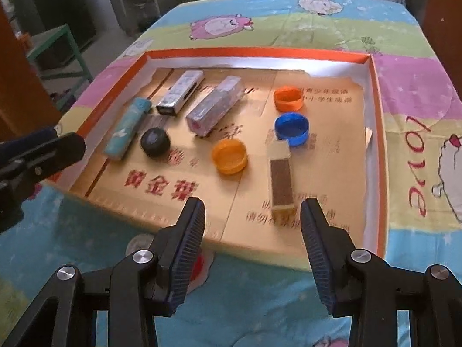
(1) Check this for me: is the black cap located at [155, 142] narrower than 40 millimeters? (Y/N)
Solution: Y
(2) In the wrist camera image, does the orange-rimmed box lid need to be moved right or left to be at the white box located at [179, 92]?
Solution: left
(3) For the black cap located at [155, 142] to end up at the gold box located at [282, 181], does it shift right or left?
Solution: right
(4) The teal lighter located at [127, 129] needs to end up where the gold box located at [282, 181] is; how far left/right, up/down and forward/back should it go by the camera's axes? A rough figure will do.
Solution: right by 156 millimeters, down by 39 millimeters and back by 71 millimeters
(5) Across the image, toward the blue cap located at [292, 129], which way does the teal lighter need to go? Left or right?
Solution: right
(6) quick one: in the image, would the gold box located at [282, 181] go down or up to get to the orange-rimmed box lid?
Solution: up
